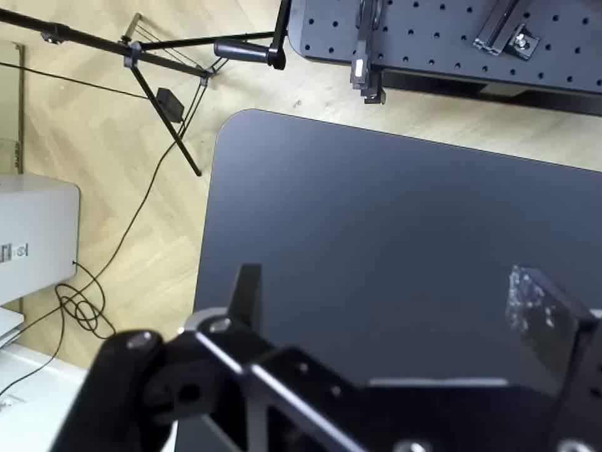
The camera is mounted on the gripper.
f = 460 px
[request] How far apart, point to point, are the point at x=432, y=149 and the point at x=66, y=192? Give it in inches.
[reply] approximately 57.7 inches
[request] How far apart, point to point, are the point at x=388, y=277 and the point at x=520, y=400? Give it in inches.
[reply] approximately 20.7 inches
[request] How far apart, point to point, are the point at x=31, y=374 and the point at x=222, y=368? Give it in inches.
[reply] approximately 78.6 inches
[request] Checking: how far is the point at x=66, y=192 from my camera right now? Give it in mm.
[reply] approximately 1640 millimeters
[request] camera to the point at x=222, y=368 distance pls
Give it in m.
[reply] approximately 0.106 meters
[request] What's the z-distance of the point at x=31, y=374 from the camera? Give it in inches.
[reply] approximately 68.8 inches
